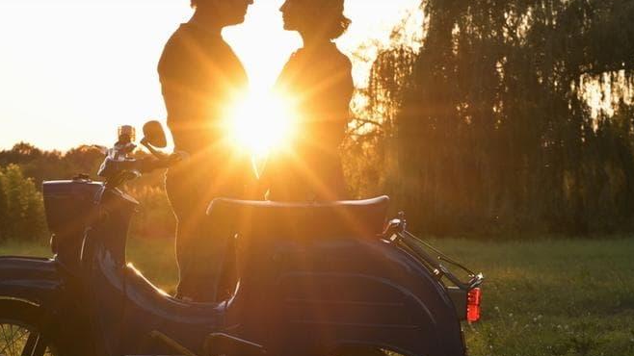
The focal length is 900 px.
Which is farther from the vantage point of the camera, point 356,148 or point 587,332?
point 356,148

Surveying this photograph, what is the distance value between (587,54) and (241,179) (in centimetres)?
1898

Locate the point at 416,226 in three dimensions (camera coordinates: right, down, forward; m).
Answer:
(2.43, 1.20, 22.66)

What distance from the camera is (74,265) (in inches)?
164

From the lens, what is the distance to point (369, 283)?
4356 mm

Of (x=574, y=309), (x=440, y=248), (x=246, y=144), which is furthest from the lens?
(x=440, y=248)

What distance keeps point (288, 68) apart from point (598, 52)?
18928 mm

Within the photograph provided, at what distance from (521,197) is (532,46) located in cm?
361

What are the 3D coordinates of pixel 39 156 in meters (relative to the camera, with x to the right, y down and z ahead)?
(-14.41, -1.12, 45.92)

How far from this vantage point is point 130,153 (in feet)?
14.2

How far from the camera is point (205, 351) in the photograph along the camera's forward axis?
4.29 metres

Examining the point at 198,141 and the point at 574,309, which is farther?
the point at 574,309

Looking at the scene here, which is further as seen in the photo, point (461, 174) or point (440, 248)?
point (461, 174)

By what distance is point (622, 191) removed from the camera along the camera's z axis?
74.2 feet

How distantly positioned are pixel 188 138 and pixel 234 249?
2.18 feet

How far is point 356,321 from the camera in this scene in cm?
433

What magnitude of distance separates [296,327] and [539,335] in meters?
4.52

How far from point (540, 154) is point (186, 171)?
18317 millimetres

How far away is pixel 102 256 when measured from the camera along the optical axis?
4.23 meters

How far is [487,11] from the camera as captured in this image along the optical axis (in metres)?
22.4

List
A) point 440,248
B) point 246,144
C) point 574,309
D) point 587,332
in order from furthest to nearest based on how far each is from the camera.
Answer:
point 440,248 > point 574,309 > point 587,332 > point 246,144

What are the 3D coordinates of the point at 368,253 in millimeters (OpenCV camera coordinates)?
(243, 363, 4392)

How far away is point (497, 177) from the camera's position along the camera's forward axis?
72.7 ft
